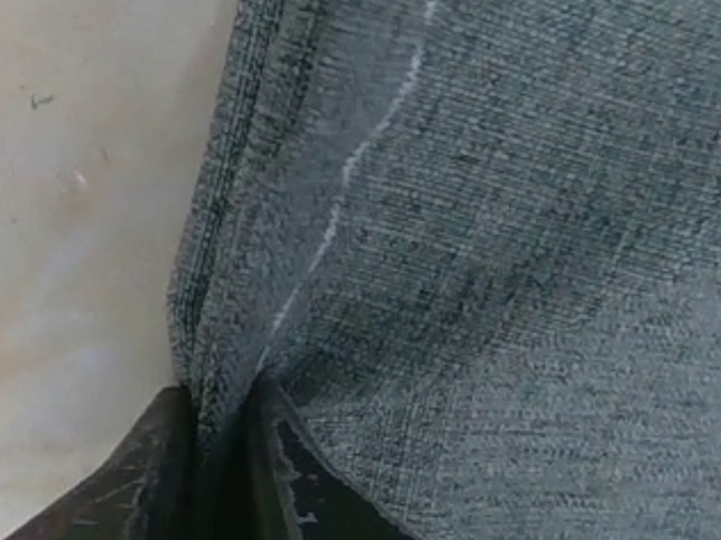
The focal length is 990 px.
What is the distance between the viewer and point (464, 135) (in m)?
0.14

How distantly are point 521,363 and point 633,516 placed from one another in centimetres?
4.4

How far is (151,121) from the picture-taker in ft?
0.42

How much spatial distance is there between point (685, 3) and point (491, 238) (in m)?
0.04

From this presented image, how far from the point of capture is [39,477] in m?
0.15

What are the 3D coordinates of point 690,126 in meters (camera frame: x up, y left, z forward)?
(0.021, -0.048, 0.153)

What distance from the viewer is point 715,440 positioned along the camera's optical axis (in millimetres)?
184

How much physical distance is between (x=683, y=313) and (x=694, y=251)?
0.038 ft

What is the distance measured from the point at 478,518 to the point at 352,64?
0.08 m

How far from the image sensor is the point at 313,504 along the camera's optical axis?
9.6 cm

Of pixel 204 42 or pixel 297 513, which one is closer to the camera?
pixel 297 513

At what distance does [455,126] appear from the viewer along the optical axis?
14.2 centimetres

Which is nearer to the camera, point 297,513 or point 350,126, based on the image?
point 297,513

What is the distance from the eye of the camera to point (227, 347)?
0.14 m

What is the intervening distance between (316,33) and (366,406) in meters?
0.06

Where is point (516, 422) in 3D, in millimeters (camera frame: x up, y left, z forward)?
(-25, -25, 167)

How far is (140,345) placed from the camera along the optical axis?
142 mm

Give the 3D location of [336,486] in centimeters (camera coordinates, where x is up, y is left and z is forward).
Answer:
(-2.2, 0.3, 10.1)

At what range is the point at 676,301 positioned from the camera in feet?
0.55

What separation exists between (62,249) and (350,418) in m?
0.05
